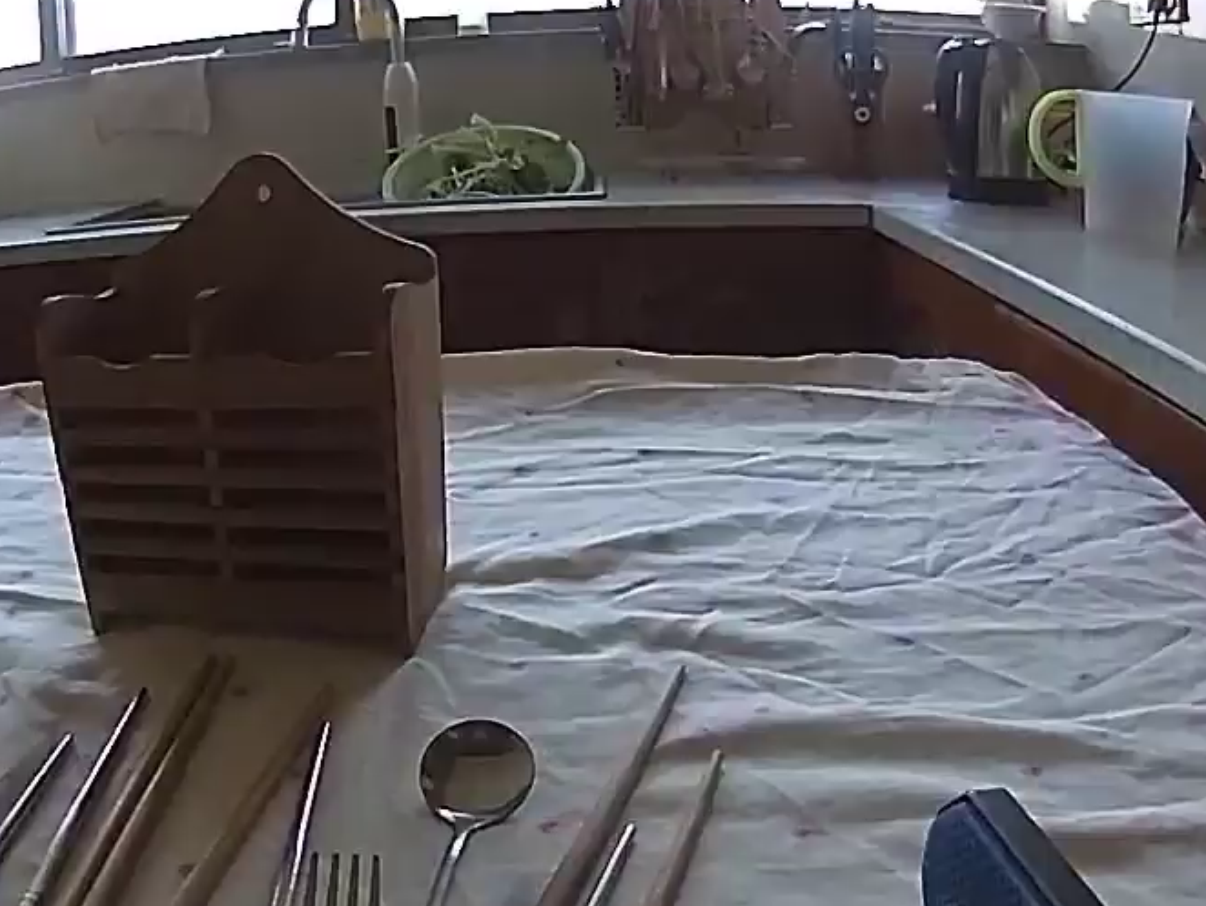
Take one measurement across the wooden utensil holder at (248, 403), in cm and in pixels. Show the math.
Physical size ≈ 18.9 cm
Edge pixels: (235, 167), (245, 631)
Size in the image = √((245 - 235)² + (631 - 167)²) = 464 px
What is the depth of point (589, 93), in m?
1.835
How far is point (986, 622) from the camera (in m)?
0.401
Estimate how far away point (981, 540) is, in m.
0.473
